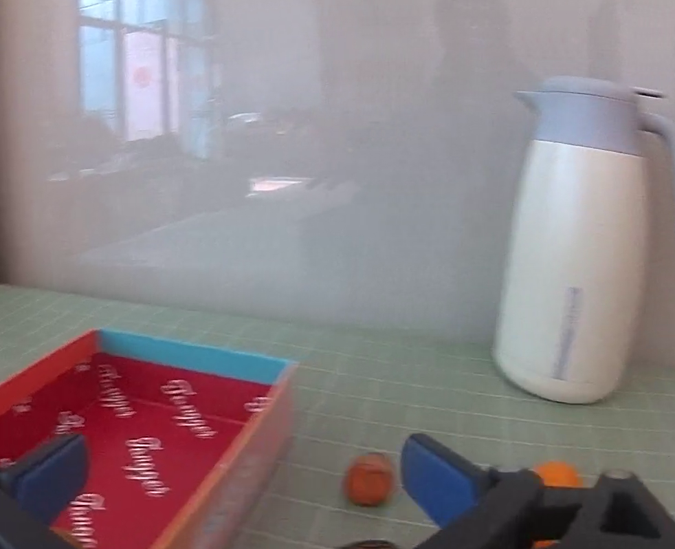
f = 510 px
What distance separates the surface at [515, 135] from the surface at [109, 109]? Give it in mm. 478 millimeters.
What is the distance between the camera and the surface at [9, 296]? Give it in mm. 590 millimeters.
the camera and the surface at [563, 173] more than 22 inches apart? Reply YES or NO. NO.
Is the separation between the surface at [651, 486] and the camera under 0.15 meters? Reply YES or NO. NO.
